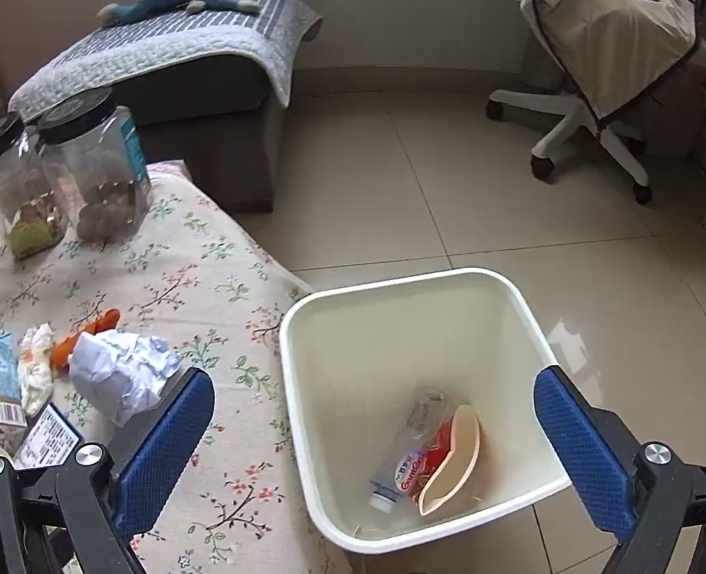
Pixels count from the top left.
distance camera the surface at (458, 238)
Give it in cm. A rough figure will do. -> The camera is 77 cm from the surface at (458, 238).
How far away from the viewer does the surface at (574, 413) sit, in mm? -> Around 83 mm.
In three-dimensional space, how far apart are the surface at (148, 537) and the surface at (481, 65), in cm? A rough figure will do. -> Roughly 146 cm in a straight line.
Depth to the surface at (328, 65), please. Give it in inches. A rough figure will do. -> 44 in from the camera.
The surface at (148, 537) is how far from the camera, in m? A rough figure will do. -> It's roughly 0.22 m from the lens.
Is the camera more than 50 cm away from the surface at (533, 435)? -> Nope.
